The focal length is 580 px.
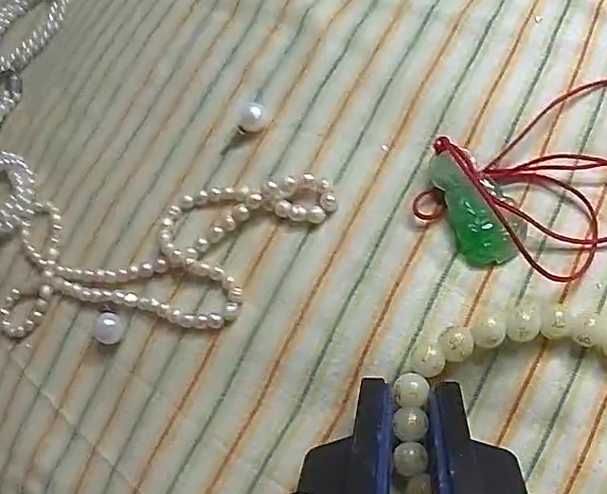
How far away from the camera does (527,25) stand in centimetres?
15.2

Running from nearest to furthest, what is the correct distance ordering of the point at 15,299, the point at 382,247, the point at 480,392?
the point at 480,392 → the point at 382,247 → the point at 15,299

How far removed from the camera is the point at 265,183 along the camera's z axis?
0.157 m

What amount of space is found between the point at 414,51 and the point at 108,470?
0.146 m

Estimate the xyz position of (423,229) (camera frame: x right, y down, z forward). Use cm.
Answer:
(2.9, -0.4, 14.1)

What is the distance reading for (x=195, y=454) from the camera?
0.455 feet

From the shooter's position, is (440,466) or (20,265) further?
(20,265)

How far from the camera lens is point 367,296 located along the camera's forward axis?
139mm

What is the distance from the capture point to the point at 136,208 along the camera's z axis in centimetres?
17.3

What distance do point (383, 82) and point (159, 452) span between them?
11.8cm

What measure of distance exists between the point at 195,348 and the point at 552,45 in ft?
0.422

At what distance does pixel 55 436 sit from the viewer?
6.08 inches

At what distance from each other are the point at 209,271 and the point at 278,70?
0.216 ft

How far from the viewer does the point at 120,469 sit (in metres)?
0.144

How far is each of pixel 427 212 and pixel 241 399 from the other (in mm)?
65

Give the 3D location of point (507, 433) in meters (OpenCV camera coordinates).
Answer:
(0.043, 0.041, 0.117)

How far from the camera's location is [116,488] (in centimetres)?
14.3

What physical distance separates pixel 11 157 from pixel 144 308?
0.307 ft

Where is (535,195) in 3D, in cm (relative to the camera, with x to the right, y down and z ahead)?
(5.6, -1.3, 13.4)

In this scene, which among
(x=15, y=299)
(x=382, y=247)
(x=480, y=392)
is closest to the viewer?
(x=480, y=392)

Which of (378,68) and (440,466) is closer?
(440,466)

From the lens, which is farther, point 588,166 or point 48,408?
point 48,408

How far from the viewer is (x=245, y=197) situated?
0.522ft
